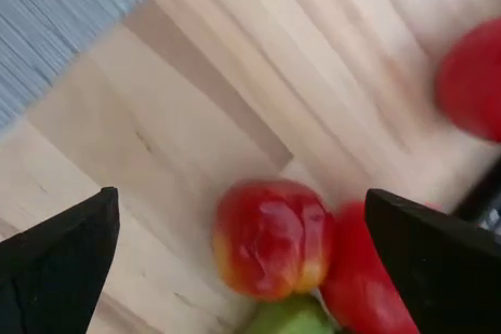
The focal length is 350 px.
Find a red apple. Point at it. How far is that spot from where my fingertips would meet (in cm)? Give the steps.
Where the fingertips would meet: at (250, 201), depth ≈ 10.9 cm
Red apple: at (274, 243), depth ≈ 16.0 cm
Ahead = object depth − fingertip depth = 16.0 − 10.9 = 5.1 cm
Right of the fingertips ≈ 1.6 cm
Down from the fingertips ≈ 2.8 cm
Total distance = √(ahead² + right² + down²) = √(5.1² + 1.6² + 2.8²) = 6.0 cm
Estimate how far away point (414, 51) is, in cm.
23.1
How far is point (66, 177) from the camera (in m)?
0.186
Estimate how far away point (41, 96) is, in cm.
17.9
